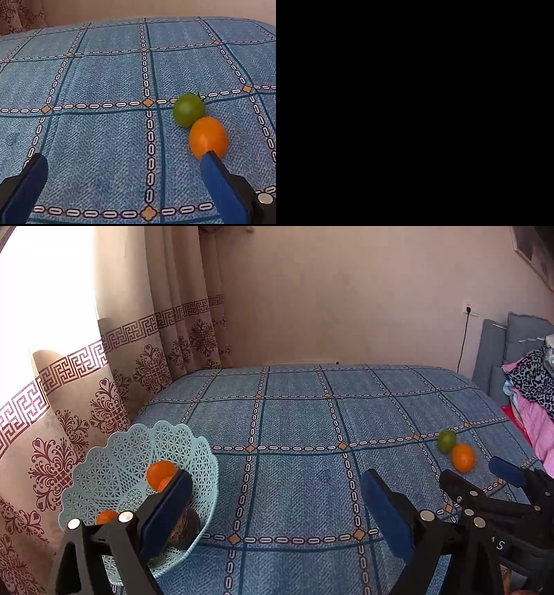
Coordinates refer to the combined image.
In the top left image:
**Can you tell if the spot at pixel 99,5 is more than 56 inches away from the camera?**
No

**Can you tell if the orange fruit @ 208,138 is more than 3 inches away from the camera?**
Yes

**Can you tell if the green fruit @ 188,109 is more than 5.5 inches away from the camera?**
Yes

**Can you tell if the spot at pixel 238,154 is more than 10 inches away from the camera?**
No

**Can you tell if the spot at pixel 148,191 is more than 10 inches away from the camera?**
No

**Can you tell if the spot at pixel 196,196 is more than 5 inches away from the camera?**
Yes

